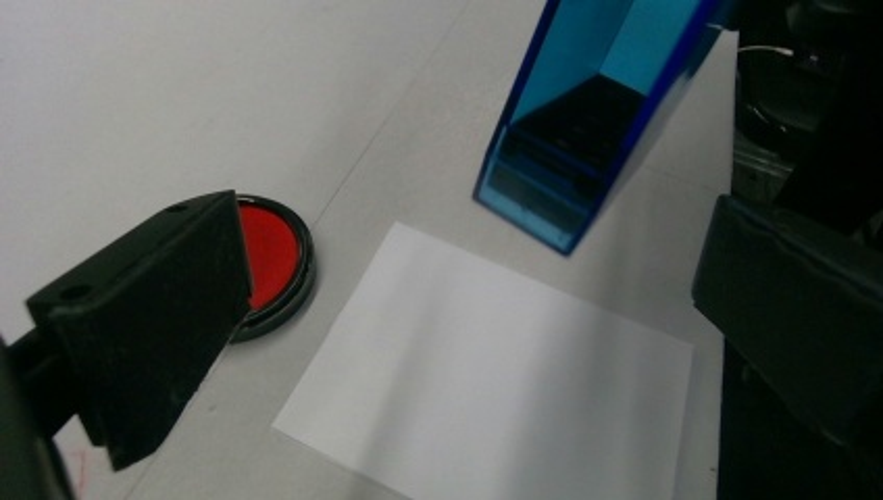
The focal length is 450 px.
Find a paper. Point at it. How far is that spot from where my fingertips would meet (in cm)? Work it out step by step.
Where the fingertips would meet: pixel (461, 230), depth ≈ 10.8 cm
Paper: pixel (486, 390), depth ≈ 18.6 cm
Ahead = object depth − fingertip depth = 18.6 − 10.8 = 7.8 cm
Right of the fingertips ≈ 1.4 cm
Down from the fingertips ≈ 6.2 cm
Straight-line distance = √(ahead² + right² + down²) = √(7.8² + 1.4² + 6.2²) = 10.1 cm
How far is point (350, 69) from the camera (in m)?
0.284
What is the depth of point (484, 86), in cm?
28.6
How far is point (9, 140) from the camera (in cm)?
23.3
